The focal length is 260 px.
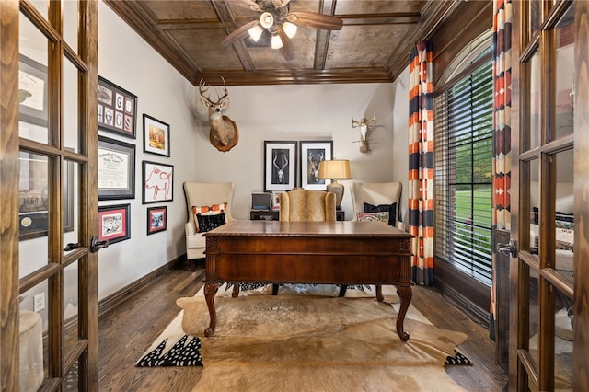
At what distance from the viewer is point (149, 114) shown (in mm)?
3076

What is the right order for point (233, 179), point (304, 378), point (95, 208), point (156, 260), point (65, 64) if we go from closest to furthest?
point (65, 64)
point (95, 208)
point (304, 378)
point (156, 260)
point (233, 179)

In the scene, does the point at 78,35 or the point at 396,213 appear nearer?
the point at 78,35

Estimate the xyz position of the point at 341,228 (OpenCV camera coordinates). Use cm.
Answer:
(38, 26, 207)

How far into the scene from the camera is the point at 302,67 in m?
4.09

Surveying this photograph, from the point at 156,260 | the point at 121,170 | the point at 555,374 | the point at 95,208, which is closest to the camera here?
the point at 555,374

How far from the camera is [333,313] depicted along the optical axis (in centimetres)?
228

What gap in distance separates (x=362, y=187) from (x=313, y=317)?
2.20 m

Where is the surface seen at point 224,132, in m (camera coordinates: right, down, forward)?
(-1.14, -1.02, 4.21)

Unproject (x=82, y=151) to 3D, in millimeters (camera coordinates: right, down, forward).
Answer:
(-834, -176, 1026)

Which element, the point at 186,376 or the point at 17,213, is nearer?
the point at 17,213

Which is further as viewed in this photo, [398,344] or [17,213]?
[398,344]

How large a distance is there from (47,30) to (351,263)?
5.93 ft

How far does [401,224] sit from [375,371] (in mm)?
2191

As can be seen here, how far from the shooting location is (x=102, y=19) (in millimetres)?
2324

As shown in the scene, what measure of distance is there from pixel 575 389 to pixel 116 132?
3213 millimetres

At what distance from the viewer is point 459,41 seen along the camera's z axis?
253cm

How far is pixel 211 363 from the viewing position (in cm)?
163

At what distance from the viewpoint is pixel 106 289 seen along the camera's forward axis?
7.65ft

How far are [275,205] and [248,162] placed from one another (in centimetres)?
90

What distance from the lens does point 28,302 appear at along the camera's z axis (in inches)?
27.7

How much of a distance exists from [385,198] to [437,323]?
1927mm

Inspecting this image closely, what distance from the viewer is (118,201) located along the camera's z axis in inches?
101
